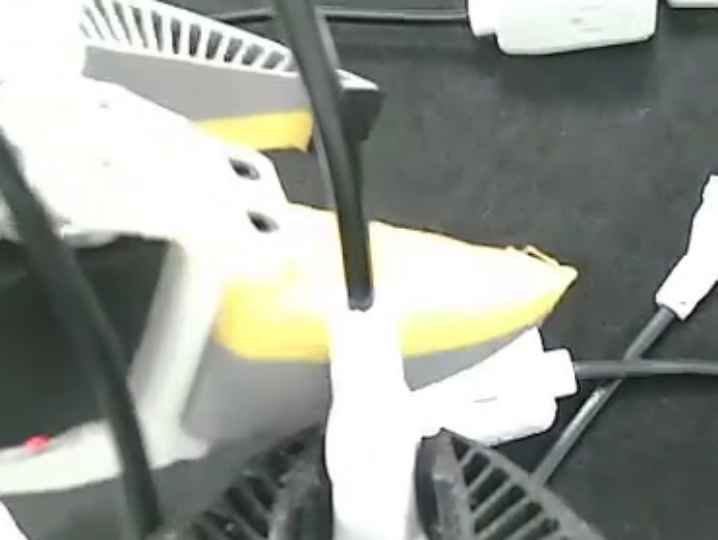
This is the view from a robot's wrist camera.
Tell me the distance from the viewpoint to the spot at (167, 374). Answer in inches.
about 4.3 inches
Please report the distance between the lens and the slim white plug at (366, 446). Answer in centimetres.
about 11.5 centimetres
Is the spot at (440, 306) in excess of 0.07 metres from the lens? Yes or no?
yes
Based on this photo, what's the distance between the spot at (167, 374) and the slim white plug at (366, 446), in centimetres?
about 2.7 centimetres
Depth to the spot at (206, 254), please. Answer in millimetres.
about 105 millimetres
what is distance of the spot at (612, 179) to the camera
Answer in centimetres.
about 26.8 centimetres
